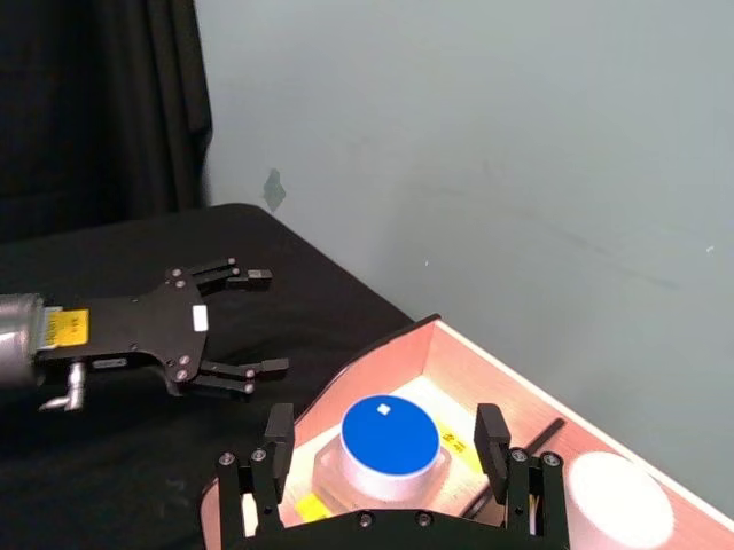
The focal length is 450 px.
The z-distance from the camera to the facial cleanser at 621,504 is 15.9 cm.
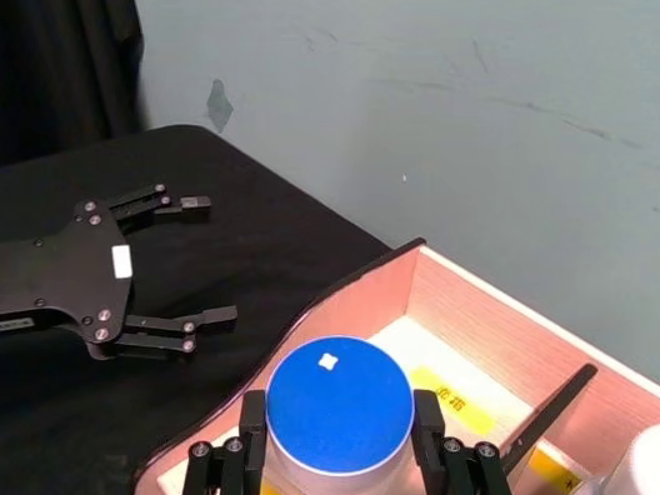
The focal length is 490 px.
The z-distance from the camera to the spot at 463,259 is 46.2 cm.
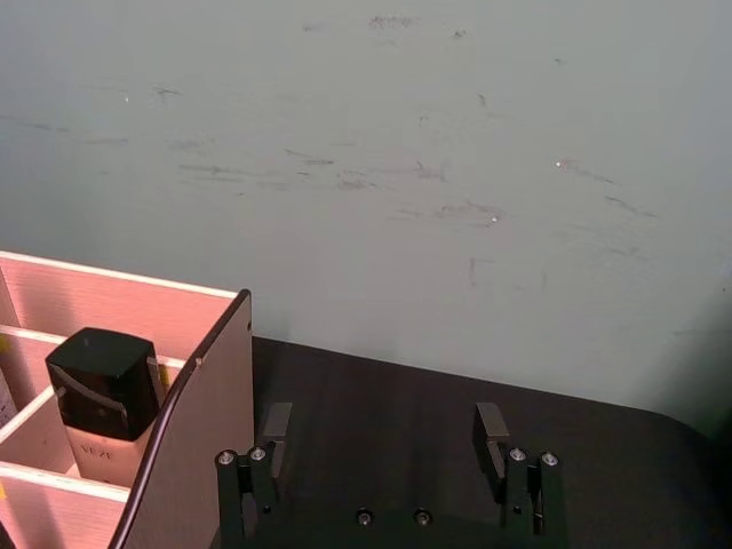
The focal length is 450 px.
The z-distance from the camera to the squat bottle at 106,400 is 19.3 cm.
